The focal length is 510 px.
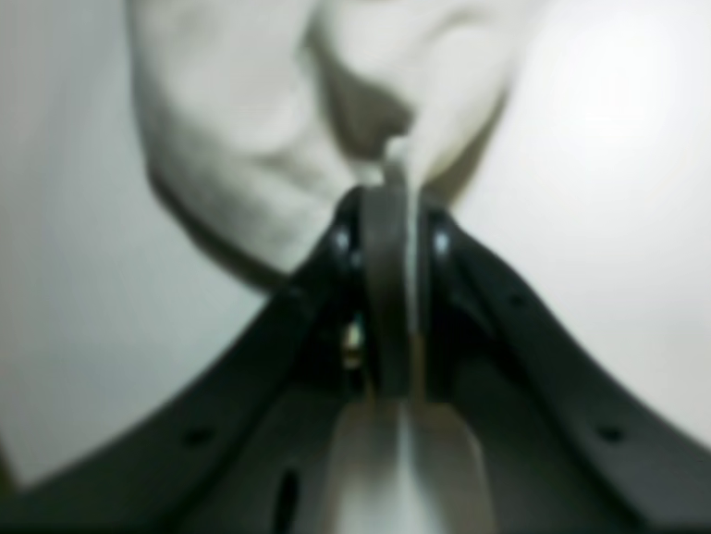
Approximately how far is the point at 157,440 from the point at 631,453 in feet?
0.17

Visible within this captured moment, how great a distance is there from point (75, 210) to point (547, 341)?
17.1cm

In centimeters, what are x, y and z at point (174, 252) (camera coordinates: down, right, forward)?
(-0.5, -5.7, 17.0)

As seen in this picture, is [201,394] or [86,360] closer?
[201,394]

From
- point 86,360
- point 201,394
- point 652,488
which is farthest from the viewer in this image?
point 86,360

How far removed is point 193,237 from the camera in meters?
0.17

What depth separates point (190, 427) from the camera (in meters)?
0.06

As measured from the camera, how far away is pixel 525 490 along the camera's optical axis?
2.68 inches

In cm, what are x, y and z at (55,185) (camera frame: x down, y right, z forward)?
(-2.9, -10.5, 19.1)

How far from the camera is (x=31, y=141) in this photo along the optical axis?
0.657ft

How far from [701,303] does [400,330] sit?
2.66 inches

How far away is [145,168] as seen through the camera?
18.1 cm

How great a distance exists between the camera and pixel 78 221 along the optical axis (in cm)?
18.3

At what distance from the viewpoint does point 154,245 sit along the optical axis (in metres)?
0.17

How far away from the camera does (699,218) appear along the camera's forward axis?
0.11 metres

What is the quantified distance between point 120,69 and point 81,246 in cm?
6.8

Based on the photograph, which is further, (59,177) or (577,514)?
(59,177)

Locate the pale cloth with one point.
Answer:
(232, 97)
